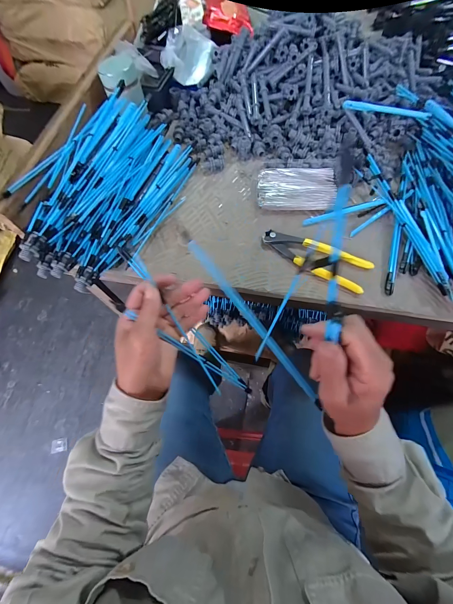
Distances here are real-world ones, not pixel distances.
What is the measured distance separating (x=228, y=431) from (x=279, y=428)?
530 millimetres

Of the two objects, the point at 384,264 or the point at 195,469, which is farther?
the point at 195,469

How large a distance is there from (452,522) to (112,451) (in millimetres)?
326

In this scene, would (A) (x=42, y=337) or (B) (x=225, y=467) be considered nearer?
(B) (x=225, y=467)

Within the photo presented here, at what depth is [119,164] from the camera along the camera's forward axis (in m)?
0.422

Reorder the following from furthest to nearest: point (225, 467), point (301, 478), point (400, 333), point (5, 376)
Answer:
1. point (5, 376)
2. point (400, 333)
3. point (225, 467)
4. point (301, 478)

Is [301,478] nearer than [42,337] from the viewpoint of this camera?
Yes

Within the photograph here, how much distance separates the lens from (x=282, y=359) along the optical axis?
0.302 metres

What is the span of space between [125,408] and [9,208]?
32.5 cm

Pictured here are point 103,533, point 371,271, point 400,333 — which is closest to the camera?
point 103,533

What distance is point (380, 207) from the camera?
0.441m

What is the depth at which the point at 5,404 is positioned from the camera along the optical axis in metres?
1.080

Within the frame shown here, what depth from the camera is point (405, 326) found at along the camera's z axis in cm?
70.4

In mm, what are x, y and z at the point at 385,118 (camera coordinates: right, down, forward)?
(293, -338, 502)

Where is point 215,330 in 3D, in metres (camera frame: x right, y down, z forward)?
(-0.039, 0.102, 0.961)

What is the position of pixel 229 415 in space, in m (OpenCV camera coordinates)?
(0.011, 0.425, 1.019)

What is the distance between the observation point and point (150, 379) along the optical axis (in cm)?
27.4

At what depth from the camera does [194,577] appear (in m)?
0.220

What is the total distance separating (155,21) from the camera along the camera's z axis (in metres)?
0.608

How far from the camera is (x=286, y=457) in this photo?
49.0 centimetres

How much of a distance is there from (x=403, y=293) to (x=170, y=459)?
458mm

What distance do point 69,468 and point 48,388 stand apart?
1.028m

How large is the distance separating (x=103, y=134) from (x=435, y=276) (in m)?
0.525
